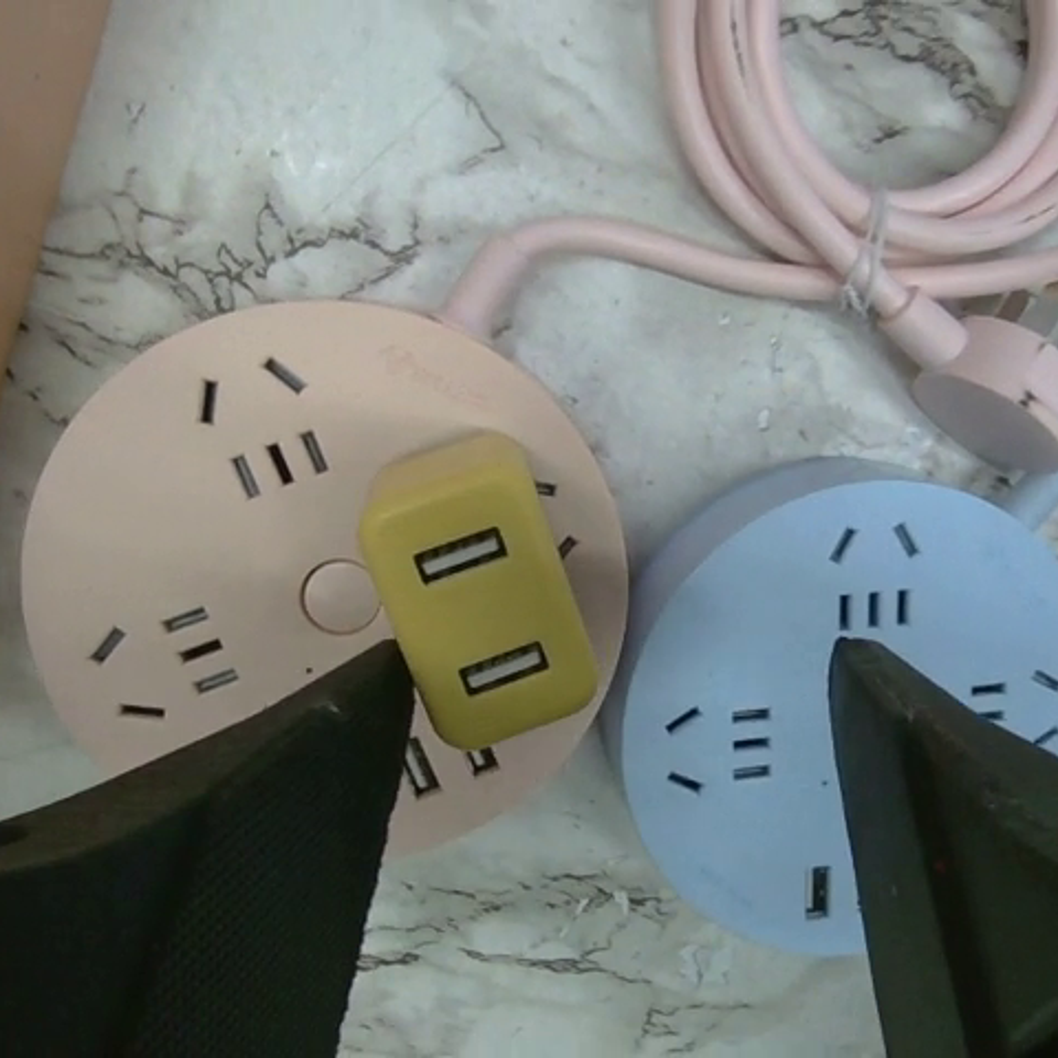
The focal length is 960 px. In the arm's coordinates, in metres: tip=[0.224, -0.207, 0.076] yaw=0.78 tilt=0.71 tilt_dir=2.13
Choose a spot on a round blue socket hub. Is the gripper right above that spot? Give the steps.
Round blue socket hub: pixel (772, 662)
Where the gripper would land: (594, 605)
Offset right in the picture ~ 0.036 m
Offset up in the picture ~ -0.015 m
Picture right, in the arm's axes = (cos(yaw), sin(yaw)) = (cos(0.78), sin(0.78)) = (0.711, 0.703)
Picture up, in the arm's axes = (-sin(yaw), cos(yaw)) = (-0.703, 0.711)
Move = offset right * picture right + offset up * picture up = 0.036 * (0.711, 0.703) + (-0.015) * (-0.703, 0.711) = (0.036, 0.015) m
Goal = tip + move = (0.224, -0.207) + (0.036, 0.015) = (0.260, -0.192) m
Length of the move = sqrt(0.036**2 + 0.015**2) = 0.039 m
Lined up (within 0.02 m)? 0.039 >= 0.02, so no
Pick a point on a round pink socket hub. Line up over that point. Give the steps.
Round pink socket hub: pixel (190, 549)
Where the gripper would land: (594, 605)
Offset right in the picture ~ -0.072 m
Offset up in the picture ~ 0.012 m
Picture right, in the arm's axes = (cos(yaw), sin(yaw)) = (cos(0.78), sin(0.78)) = (0.711, 0.703)
Picture up, in the arm's axes = (-sin(yaw), cos(yaw)) = (-0.703, 0.711)
Move = offset right * picture right + offset up * picture up = -0.072 * (0.711, 0.703) + 0.012 * (-0.703, 0.711) = (-0.060, -0.042) m
Goal = tip + move = (0.224, -0.207) + (-0.060, -0.042) = (0.164, -0.249) m
Length of the move = sqrt((-0.060)**2 + (-0.042)**2) = 0.073 m
Lined up before the move (within 0.02 m)? 0.073 >= 0.02, so no
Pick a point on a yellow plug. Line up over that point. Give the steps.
Yellow plug: pixel (474, 594)
Where the gripper would land: (594, 605)
Offset right in the picture ~ -0.023 m
Offset up in the picture ~ 0.013 m
Picture right, in the arm's axes = (cos(yaw), sin(yaw)) = (cos(0.78), sin(0.78)) = (0.711, 0.703)
Picture up, in the arm's axes = (-sin(yaw), cos(yaw)) = (-0.703, 0.711)
Move = offset right * picture right + offset up * picture up = -0.023 * (0.711, 0.703) + 0.013 * (-0.703, 0.711) = (-0.025, -0.007) m
Goal = tip + move = (0.224, -0.207) + (-0.025, -0.007) = (0.199, -0.214) m
Length of the move = sqrt((-0.025)**2 + (-0.007)**2) = 0.026 m
Lined up before the move (within 0.02 m)? 0.026 >= 0.02, so no
